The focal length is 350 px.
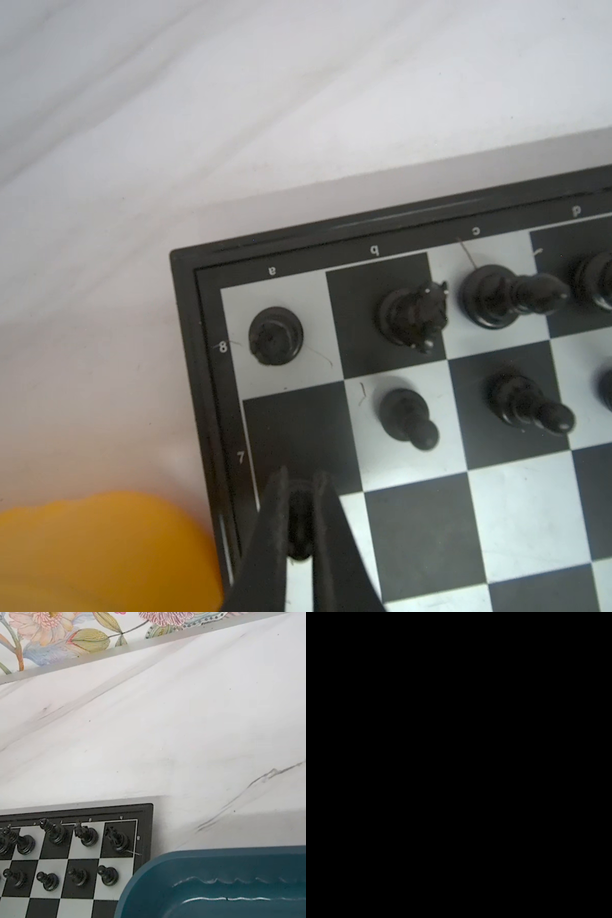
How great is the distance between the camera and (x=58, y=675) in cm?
55.0

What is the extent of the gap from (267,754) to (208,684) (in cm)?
12.0

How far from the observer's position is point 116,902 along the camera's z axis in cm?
31.5

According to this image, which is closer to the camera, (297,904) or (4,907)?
(297,904)

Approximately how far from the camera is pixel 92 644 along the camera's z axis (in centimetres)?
57.4

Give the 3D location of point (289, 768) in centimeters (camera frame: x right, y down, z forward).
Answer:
(12.9, 0.1, 34.6)

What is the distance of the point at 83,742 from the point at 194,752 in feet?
0.50

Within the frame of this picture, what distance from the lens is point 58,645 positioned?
1.903ft

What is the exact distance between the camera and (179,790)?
373 mm

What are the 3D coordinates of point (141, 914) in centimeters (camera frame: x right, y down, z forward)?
(-1.1, 11.0, 28.3)

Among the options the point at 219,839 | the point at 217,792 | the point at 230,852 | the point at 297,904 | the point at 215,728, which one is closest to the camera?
the point at 230,852

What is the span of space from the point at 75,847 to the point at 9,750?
0.719 ft

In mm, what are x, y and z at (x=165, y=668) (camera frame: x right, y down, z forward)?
(15, -125, 474)

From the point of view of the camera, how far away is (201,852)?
10.40 inches

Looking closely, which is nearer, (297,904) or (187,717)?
(297,904)

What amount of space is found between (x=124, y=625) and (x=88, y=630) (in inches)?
2.36

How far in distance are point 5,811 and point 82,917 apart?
0.625ft

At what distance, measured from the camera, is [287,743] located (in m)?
0.36

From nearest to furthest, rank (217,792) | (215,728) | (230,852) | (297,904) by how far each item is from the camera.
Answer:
(230,852) → (297,904) → (217,792) → (215,728)

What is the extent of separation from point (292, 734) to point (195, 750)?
0.328 ft

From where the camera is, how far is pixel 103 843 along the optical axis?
348mm

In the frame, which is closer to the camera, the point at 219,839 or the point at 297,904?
the point at 297,904

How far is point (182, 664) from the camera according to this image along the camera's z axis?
46.6 cm
